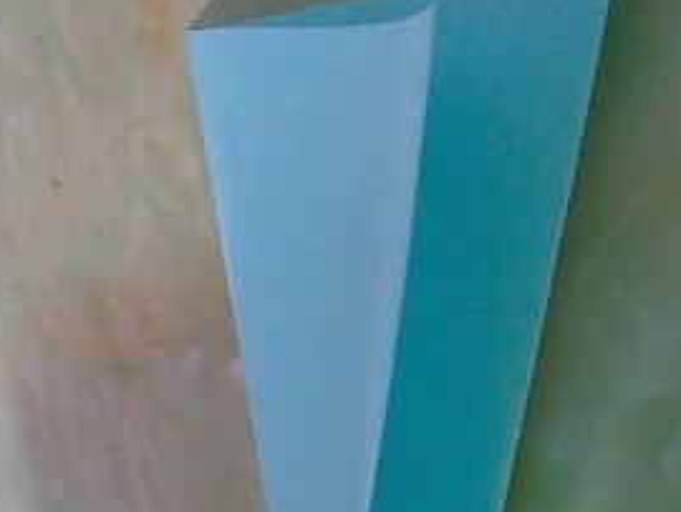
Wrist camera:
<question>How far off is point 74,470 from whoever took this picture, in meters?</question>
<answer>0.261 meters.</answer>
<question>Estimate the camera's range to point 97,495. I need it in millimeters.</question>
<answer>253 millimeters.</answer>
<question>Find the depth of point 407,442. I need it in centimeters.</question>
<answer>10.0 centimeters.</answer>
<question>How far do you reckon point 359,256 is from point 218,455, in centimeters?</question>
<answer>8.7 centimeters.</answer>
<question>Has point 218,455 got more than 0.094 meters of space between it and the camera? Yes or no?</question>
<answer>Yes.</answer>
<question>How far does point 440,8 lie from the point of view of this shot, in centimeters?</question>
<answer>8.5 centimeters.</answer>
